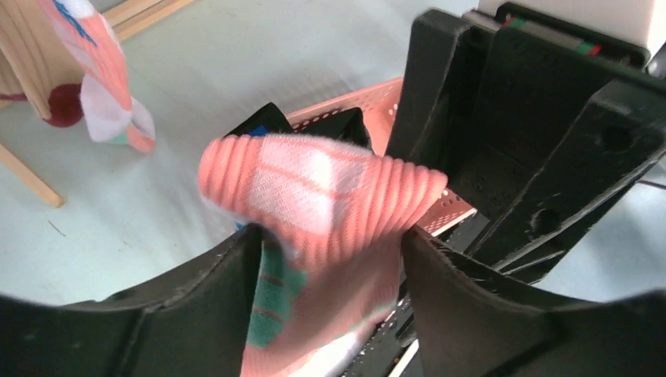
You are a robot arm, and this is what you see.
Can you tell how far the spot at pixel (151, 356) is from the camera? Give it in centimetres. Tell me briefly. -> 6.1 centimeters, roughly.
Distance of the spot at pixel (294, 26) from camera < 30 centimeters? Yes or no? -> No.
distance camera the spot at pixel (178, 344)
Give it in centimetres. Tell me briefly. -> That's 7.0 centimeters.
How far is the spot at pixel (449, 147) from me, looking through this camera? Give it in centimetres. Tell me briefly. -> 16.3 centimeters from the camera.
Camera distance of the spot at pixel (249, 311)? Give it in centimetres. Tell me briefly. -> Approximately 12.5 centimeters.
camera to the spot at pixel (645, 82) distance pls
Give it in centimetres. Tell me briefly. -> Somewhere near 9.2 centimeters.
Let me know whether the spot at pixel (510, 45) is farther from the camera than 6 centimeters. Yes or no? -> Yes.
